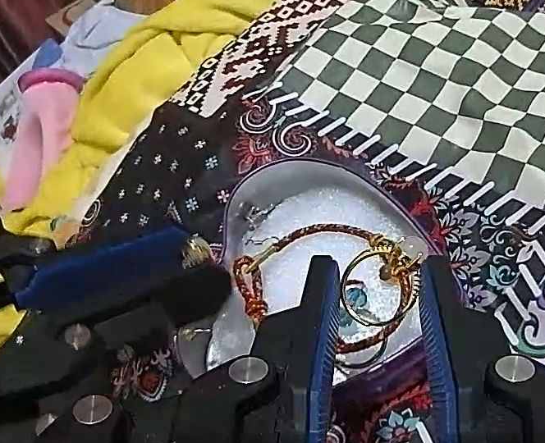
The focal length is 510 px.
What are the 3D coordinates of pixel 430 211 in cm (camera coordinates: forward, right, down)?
(20.1, 6.4, -0.4)

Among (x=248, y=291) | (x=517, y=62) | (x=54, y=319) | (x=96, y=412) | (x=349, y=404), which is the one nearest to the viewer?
(x=96, y=412)

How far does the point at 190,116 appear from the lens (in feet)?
0.938

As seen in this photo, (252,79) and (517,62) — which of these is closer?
(517,62)

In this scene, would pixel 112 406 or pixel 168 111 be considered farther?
pixel 168 111

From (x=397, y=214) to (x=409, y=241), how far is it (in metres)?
0.011

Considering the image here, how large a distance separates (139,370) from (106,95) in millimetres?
285

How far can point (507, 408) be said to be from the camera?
7.1 cm

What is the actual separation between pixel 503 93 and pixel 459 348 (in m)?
0.164

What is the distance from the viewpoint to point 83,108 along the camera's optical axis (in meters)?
0.446

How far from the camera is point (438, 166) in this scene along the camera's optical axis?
0.678ft

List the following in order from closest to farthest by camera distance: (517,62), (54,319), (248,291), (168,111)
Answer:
1. (54,319)
2. (248,291)
3. (517,62)
4. (168,111)

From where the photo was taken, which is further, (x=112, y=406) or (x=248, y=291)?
(x=248, y=291)

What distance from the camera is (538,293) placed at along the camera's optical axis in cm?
16.2

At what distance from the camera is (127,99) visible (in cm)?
39.9

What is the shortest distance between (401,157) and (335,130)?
3.6 centimetres

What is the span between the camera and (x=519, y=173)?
0.178m

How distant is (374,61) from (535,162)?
0.330ft

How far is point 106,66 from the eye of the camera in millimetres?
433

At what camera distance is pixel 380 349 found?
0.155m

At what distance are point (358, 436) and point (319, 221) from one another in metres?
0.083

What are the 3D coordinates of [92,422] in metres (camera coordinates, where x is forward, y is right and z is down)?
(0.073, -0.029, 0.032)

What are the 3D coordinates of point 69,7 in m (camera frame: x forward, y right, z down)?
(1.147, -0.544, -0.516)
